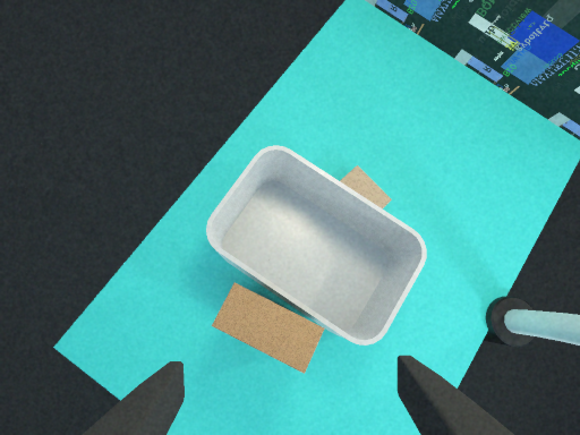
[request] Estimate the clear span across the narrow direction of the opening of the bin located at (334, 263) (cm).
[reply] 17.6cm
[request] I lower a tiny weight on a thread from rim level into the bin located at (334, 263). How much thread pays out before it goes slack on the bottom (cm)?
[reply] 14.9cm
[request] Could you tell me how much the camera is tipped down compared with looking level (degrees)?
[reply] 77°
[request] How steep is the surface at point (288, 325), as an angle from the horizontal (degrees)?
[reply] 0°
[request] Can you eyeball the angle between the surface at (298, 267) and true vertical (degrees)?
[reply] 90°
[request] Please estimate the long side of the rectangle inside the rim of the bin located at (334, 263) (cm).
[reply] 28.6cm
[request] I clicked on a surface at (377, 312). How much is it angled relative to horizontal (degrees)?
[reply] 90°
